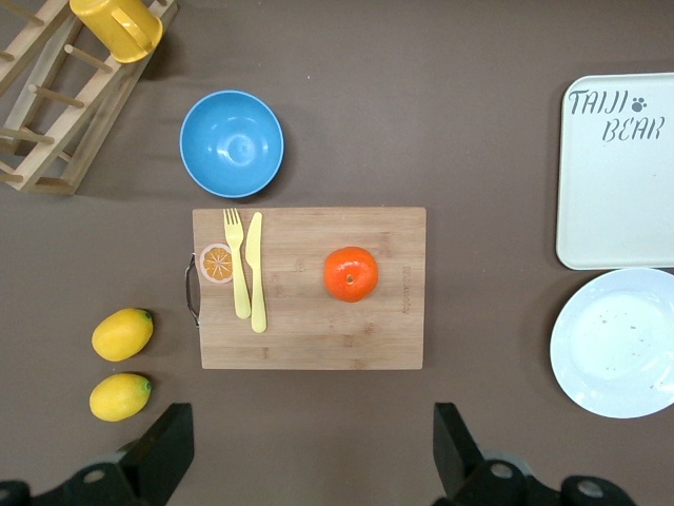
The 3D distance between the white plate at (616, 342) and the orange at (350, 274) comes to 0.419 meters.
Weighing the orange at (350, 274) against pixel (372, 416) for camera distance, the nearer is the orange at (350, 274).
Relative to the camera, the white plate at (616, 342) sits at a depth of 0.602 meters.
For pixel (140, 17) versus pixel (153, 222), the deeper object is pixel (153, 222).
